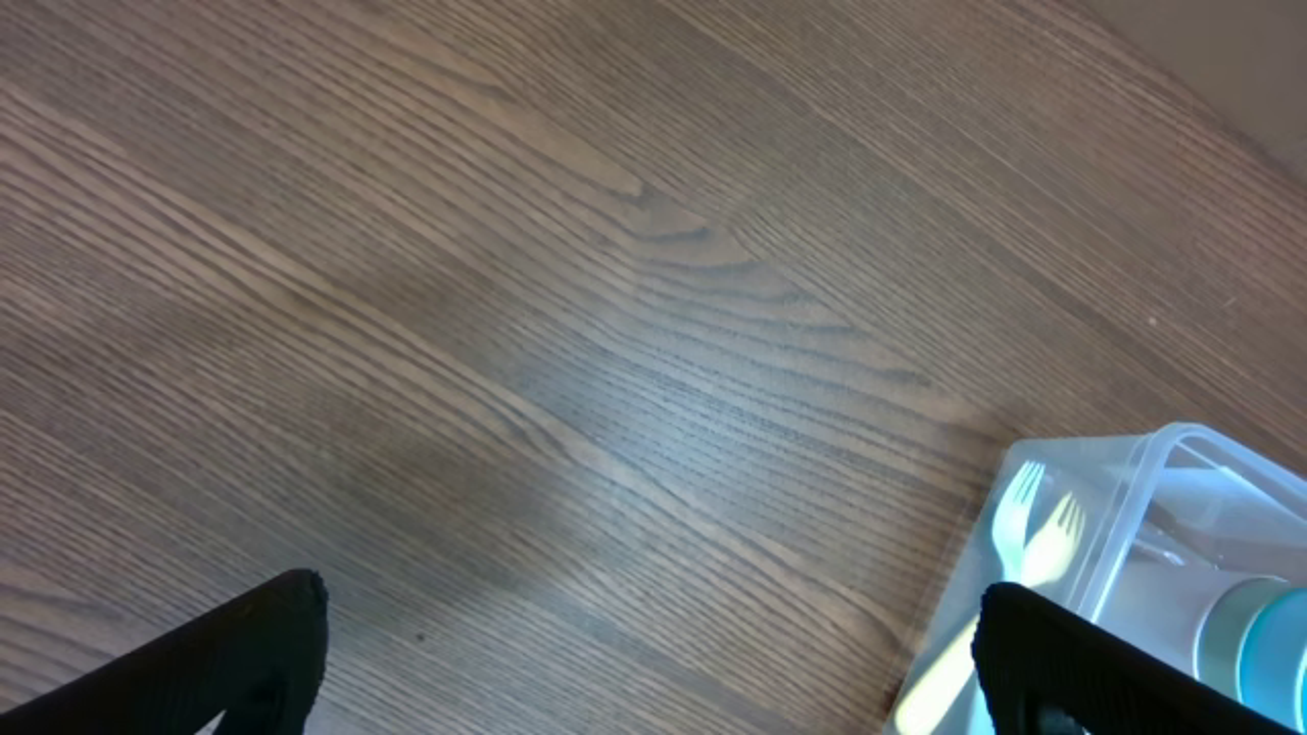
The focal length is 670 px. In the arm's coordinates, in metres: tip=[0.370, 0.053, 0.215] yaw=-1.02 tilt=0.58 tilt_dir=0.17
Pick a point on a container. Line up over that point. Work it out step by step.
Container: pixel (1191, 507)
Where the gripper would land: (542, 477)
Error right in the picture ~ 0.333 m
Error up in the picture ~ -0.016 m
Picture right, in the arm's axes = (cos(yaw), sin(yaw)) = (cos(-1.02), sin(-1.02)) = (0.523, -0.852)
Picture up, in the arm's axes = (-sin(yaw), cos(yaw)) = (0.852, 0.523)
Move = error right * picture right + error up * picture up = 0.333 * (0.523, -0.852) + (-0.016) * (0.852, 0.523) = (0.161, -0.292) m
New position = tip + move = (0.370, 0.053) + (0.161, -0.292) = (0.531, -0.239) m
Length of the move = sqrt(0.161**2 + (-0.292)**2) = 0.333 m
Lined up to begin with (within 0.02 m)? 0.333 >= 0.02, so no
